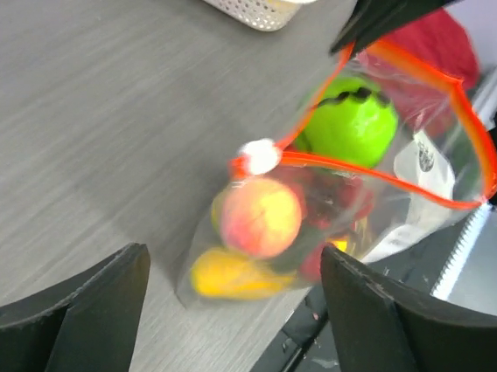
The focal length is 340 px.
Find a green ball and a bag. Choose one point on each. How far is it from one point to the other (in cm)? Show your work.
Green ball: at (352, 127), depth ≈ 25.7 cm
Bag: at (387, 159), depth ≈ 27.2 cm
Difference across the image ≈ 3.9 cm
Depth difference = 27.2 - 25.7 = 1.5 cm
Distance = √(difference across the image² + depth difference²) = √(3.9² + 1.5²) = 4.2 cm
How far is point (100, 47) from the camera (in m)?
0.428
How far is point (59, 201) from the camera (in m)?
0.359
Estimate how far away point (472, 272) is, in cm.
52.4
